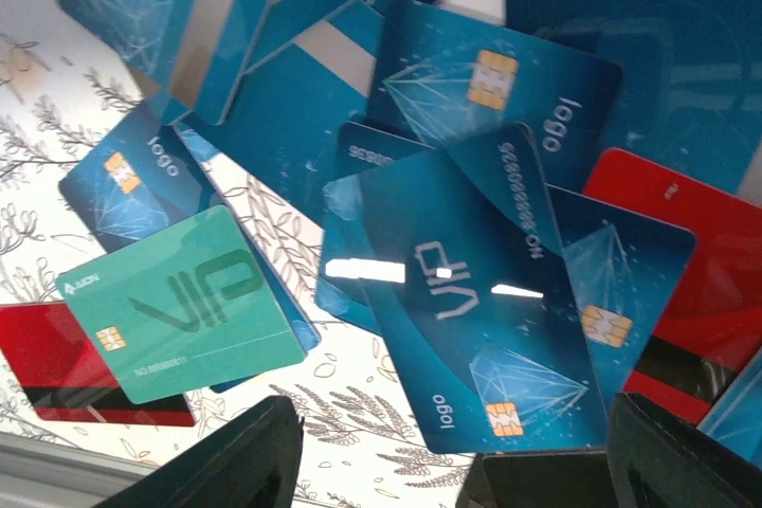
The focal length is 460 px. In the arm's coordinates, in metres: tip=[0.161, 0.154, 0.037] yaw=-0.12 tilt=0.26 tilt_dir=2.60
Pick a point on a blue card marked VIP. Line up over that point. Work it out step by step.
Blue card marked VIP: at (465, 306)
Going straight down, the gripper lands at: (484, 354)
Offset right in the image ≈ -0.005 m
Offset up in the image ≈ 0.014 m
Image right, in the arm's axes = (cos(yaw), sin(yaw)) = (cos(-0.12), sin(-0.12)) = (0.993, -0.120)
Image up, in the arm's axes = (-sin(yaw), cos(yaw)) = (0.120, 0.993)
Move = offset right × image right + offset up × image up = -0.005 × (0.993, -0.120) + 0.014 × (0.120, 0.993) = (-0.003, 0.015) m
New position = tip + move = (0.161, 0.154) + (-0.003, 0.015) = (0.158, 0.169) m
Length of the move = √((-0.003)² + 0.015²) = 0.015 m
Already lined up (within 0.02 m)? 0.015 < 0.02, so yes
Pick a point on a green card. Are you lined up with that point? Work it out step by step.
Green card: at (185, 302)
Going straight down, the gripper lands at: (484, 354)
Offset right in the image ≈ -0.098 m
Offset up in the image ≈ 0.003 m
Image right, in the arm's axes = (cos(yaw), sin(yaw)) = (cos(-0.12), sin(-0.12)) = (0.993, -0.120)
Image up, in the arm's axes = (-sin(yaw), cos(yaw)) = (0.120, 0.993)
Move = offset right × image right + offset up × image up = -0.098 × (0.993, -0.120) + 0.003 × (0.120, 0.993) = (-0.097, 0.015) m
New position = tip + move = (0.161, 0.154) + (-0.097, 0.015) = (0.064, 0.169) m
Length of the move = √((-0.097)² + 0.015²) = 0.098 m
Lined up (within 0.02 m)? 0.098 ≥ 0.02, so no
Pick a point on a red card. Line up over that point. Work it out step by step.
Red card: at (52, 365)
Going straight down, the gripper lands at: (484, 354)
Offset right in the image ≈ -0.173 m
Offset up in the image ≈ -0.032 m
Image right, in the arm's axes = (cos(yaw), sin(yaw)) = (cos(-0.12), sin(-0.12)) = (0.993, -0.120)
Image up, in the arm's axes = (-sin(yaw), cos(yaw)) = (0.120, 0.993)
Move = offset right × image right + offset up × image up = -0.173 × (0.993, -0.120) + (-0.032) × (0.120, 0.993) = (-0.176, -0.011) m
New position = tip + move = (0.161, 0.154) + (-0.176, -0.011) = (-0.015, 0.143) m
Length of the move = √((-0.176)² + (-0.011)²) = 0.176 m
Already lined up (within 0.02 m)? 0.176 ≥ 0.02, so no
